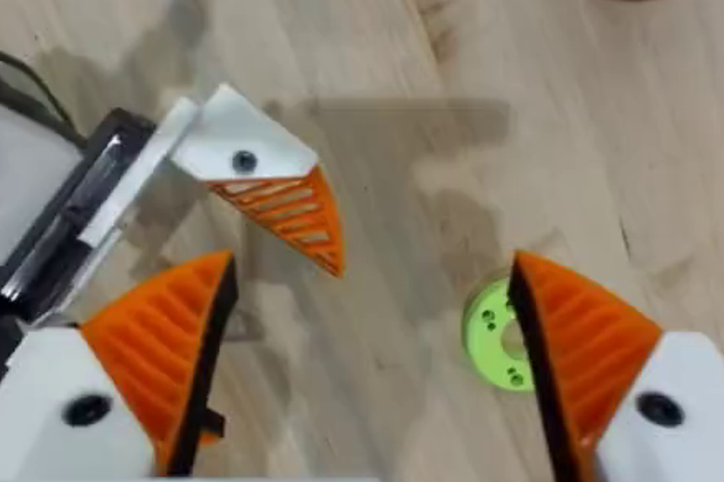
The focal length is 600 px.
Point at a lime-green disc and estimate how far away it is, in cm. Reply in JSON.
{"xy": [503, 367], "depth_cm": 45.9}
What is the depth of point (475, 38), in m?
0.43
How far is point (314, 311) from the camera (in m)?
0.46
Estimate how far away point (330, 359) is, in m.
0.47
